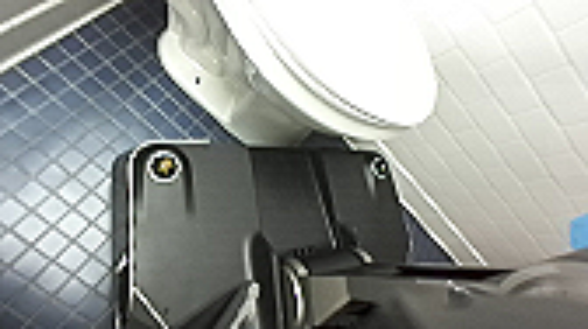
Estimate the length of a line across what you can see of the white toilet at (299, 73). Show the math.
Real size ~ 68.1 cm
Endpoints: (169, 73), (432, 73)
Size in the image = 432 - 169 = 263 px
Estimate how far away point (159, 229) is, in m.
0.515
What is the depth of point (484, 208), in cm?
108.5
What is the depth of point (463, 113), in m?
0.865
